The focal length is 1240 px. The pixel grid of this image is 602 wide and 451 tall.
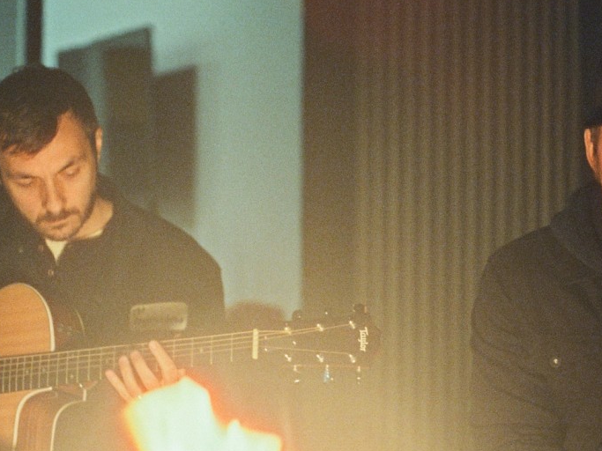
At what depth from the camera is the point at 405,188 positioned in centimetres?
375

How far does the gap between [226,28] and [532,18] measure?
3.23ft

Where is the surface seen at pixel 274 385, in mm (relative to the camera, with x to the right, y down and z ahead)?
(-76, 462, 3575)

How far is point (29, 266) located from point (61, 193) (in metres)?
0.21

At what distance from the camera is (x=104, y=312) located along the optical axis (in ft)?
9.91

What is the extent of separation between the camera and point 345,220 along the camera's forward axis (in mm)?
3659

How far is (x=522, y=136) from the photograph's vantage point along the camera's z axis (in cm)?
391

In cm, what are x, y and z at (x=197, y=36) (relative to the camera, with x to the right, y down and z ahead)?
(-35, -64, 427)

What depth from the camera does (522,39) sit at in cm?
391

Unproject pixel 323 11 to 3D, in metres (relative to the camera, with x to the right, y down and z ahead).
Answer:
(0.06, -0.62, 3.62)

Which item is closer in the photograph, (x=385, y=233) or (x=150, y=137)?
(x=385, y=233)

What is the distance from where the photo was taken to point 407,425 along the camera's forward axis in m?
3.78

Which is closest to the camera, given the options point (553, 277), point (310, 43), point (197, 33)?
point (553, 277)

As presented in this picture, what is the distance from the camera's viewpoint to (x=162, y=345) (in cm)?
279

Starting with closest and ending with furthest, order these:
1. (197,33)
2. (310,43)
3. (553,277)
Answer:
(553,277)
(310,43)
(197,33)

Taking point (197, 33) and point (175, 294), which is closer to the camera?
point (175, 294)

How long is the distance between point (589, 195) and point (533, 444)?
1.86 feet

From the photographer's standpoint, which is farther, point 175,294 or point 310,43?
point 310,43

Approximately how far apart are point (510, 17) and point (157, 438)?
1756mm

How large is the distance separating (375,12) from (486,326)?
4.44ft

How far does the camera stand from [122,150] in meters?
4.54

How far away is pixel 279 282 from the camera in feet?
12.4

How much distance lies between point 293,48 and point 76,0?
6.34 ft
